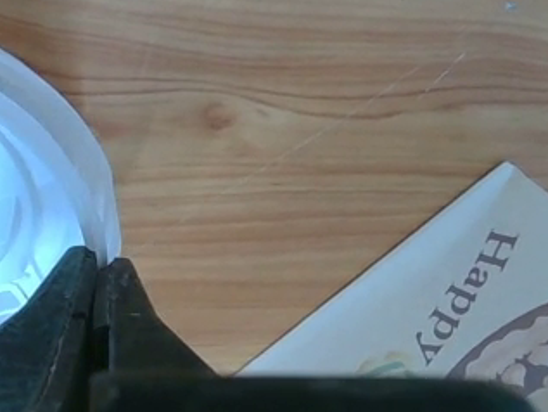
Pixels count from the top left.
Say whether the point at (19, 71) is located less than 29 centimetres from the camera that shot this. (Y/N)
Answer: Y
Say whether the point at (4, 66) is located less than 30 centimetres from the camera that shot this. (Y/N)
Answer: Y
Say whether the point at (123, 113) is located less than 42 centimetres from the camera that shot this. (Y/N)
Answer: Y
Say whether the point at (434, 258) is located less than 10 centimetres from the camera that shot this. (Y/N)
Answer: N
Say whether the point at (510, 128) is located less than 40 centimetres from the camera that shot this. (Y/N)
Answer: Y
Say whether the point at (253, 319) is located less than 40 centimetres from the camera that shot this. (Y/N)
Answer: Y
